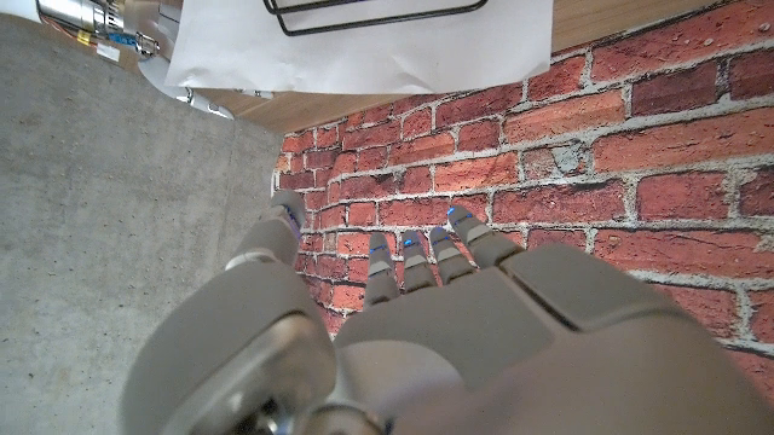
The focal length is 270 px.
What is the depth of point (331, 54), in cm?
18.7
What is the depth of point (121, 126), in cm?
69.4
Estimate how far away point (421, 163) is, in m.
0.636
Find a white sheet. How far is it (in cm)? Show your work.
Position in the image: (474, 50)
Opposite edges: (175, 47), (549, 47)
Apparent size = 549 − 175 = 374 px
Actual size ≈ 24.9 cm
Depth = focal length × actual size / apparent size = 270 × 24.9 / 374 = 18.0 cm
